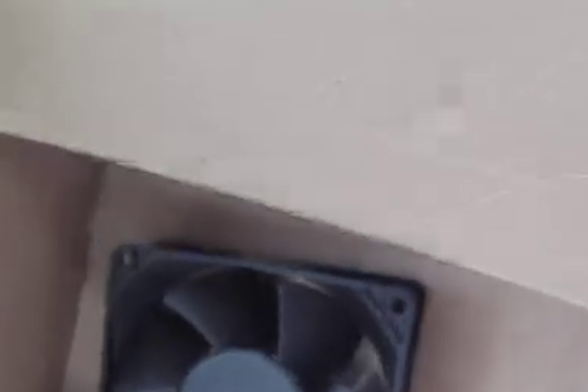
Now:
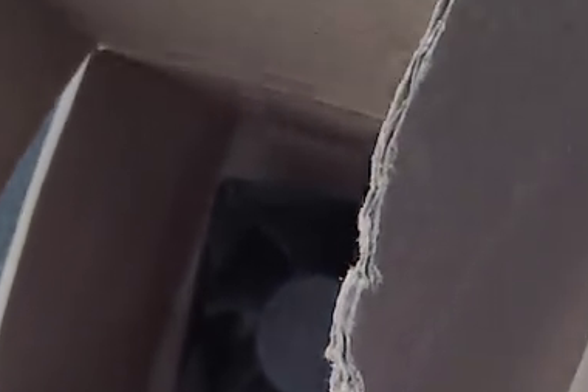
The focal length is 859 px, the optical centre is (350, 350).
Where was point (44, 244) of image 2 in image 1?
out of view
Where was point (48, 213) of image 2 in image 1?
out of view
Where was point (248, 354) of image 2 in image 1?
out of view
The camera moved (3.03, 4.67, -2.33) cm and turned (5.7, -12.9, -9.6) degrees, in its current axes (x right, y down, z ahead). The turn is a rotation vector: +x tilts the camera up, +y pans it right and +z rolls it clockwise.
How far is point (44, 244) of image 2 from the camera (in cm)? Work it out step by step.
In image 1: out of view, so can't triangulate
Depth by eye ≈ 24.6 cm
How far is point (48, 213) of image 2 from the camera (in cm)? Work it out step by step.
In image 1: out of view, so can't triangulate
Depth by eye ≈ 24.3 cm
